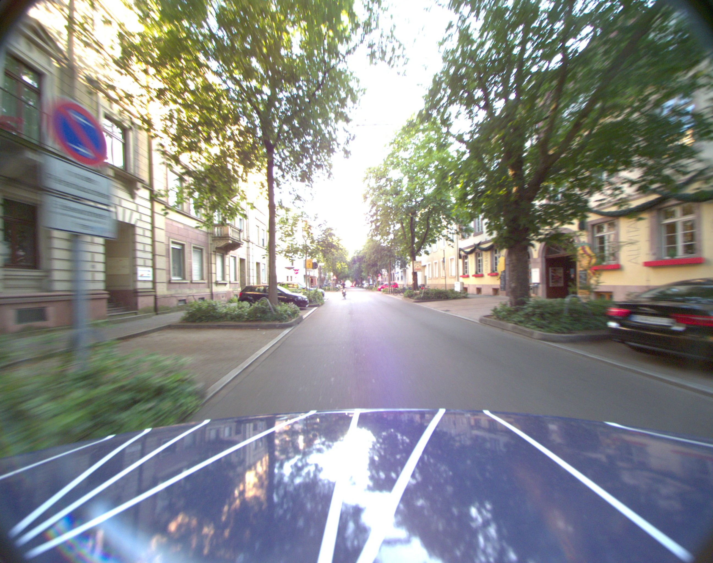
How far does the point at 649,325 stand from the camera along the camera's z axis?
161 inches

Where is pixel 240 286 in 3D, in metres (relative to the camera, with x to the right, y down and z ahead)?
(-9.81, 0.17, 20.94)

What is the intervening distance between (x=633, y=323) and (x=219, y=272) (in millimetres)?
18663

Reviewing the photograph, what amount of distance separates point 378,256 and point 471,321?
21.5 meters

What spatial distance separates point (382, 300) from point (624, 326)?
18.0 m

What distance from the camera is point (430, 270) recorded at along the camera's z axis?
34.6 meters

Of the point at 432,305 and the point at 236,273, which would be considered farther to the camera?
the point at 236,273

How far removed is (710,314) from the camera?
356 cm

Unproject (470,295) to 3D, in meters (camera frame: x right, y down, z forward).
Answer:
(9.60, 0.94, 21.32)

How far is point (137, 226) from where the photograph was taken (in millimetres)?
9973

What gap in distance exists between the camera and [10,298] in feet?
20.9

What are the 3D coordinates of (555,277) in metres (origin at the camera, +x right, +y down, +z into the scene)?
(11.47, -0.39, 14.53)

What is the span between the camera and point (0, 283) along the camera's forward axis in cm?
623

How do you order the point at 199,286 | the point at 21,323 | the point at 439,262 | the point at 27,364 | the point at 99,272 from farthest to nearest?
the point at 439,262 → the point at 199,286 → the point at 99,272 → the point at 21,323 → the point at 27,364

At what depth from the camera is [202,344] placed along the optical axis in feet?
23.2

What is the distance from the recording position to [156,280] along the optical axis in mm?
10851

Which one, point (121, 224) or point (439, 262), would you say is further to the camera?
point (439, 262)

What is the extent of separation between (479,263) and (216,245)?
67.0ft

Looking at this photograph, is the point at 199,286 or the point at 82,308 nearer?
the point at 82,308

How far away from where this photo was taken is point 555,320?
22.0ft

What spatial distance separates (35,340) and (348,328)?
864cm

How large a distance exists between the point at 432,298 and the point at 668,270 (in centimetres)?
1098

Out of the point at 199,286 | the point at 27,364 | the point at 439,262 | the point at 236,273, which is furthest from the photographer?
the point at 439,262
